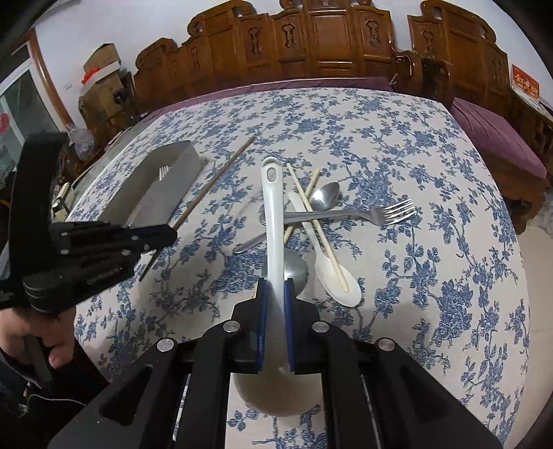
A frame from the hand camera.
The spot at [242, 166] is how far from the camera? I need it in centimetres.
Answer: 33.6cm
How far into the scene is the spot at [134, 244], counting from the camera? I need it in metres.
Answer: 0.137m
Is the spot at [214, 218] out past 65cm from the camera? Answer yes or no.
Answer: No
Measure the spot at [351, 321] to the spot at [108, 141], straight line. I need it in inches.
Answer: 83.8in
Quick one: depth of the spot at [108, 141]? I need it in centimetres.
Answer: 132.2cm
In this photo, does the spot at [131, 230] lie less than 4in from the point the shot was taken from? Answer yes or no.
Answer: No
